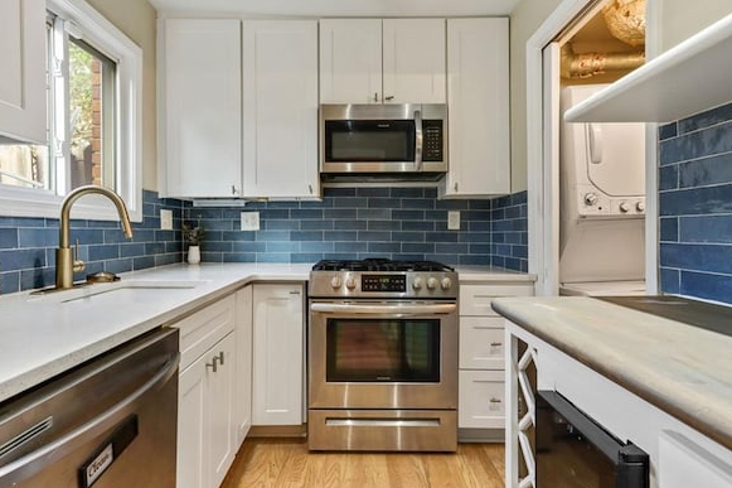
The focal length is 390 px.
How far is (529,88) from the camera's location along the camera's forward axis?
7.04 feet

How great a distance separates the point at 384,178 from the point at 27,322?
78.2 inches

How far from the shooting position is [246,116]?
2383 millimetres

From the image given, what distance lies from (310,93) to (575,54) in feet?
5.37

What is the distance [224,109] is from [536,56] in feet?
5.89

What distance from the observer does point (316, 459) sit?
2026mm

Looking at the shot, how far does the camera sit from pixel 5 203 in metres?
1.26

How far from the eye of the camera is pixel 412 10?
2.31 meters

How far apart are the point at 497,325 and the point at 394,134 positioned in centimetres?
121

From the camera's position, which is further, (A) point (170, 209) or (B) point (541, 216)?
(A) point (170, 209)

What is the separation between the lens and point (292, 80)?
2.38m

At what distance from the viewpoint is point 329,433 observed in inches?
81.4

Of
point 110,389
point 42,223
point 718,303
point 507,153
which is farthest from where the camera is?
point 507,153

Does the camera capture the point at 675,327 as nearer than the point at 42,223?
Yes

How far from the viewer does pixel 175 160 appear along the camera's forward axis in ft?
7.78

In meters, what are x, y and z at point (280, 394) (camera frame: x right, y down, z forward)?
(-0.47, 0.81, 2.14)

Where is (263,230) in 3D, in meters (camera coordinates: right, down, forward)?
(-0.71, -0.10, 2.70)

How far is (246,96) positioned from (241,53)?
0.85ft

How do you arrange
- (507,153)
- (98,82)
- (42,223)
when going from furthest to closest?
(507,153) > (98,82) > (42,223)

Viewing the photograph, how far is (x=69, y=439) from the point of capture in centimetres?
69

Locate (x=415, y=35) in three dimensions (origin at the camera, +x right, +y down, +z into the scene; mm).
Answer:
(296, -1261, 2375)

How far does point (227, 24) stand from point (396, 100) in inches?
44.3

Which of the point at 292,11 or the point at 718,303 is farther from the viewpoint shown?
the point at 292,11
